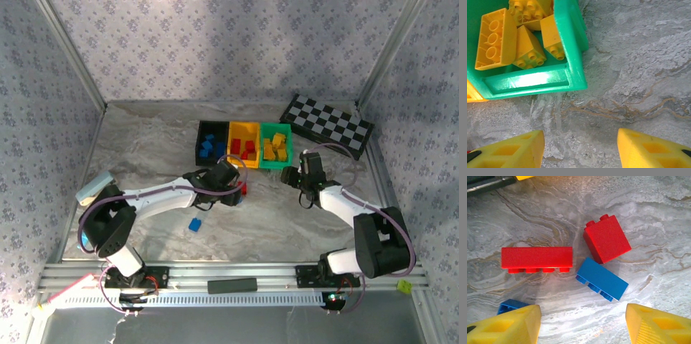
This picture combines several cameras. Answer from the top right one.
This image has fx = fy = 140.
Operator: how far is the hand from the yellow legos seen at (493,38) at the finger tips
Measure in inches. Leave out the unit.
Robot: 5.2
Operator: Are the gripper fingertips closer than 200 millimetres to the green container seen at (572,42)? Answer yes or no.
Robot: yes
